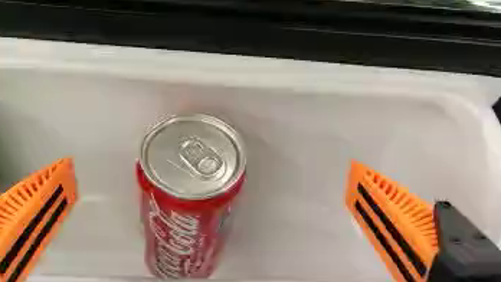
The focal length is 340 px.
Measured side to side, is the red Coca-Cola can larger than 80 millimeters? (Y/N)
N

